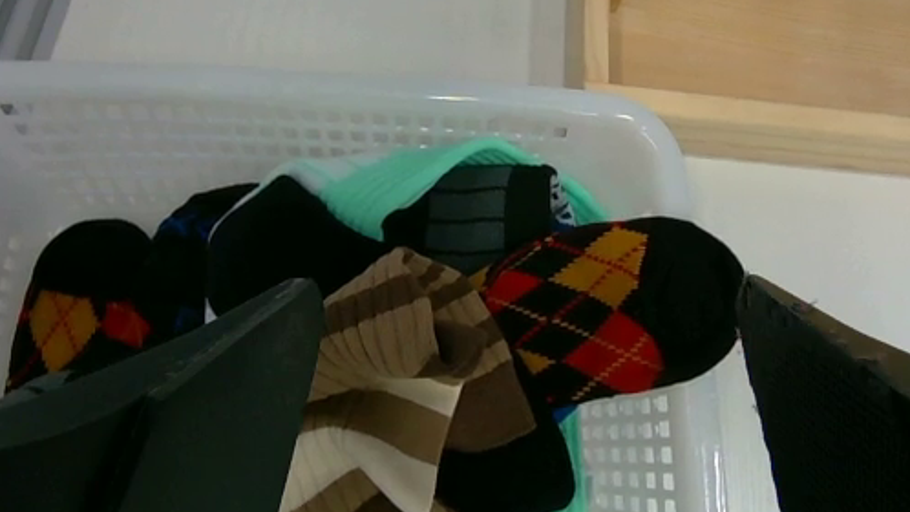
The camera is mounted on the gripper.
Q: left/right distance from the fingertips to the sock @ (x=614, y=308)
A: Right by 3.9 centimeters
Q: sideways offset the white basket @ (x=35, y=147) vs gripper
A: Left by 20.7 centimeters
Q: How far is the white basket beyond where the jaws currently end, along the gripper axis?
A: Approx. 12.8 centimeters
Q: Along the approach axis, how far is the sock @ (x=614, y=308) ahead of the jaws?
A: Approx. 7.9 centimeters
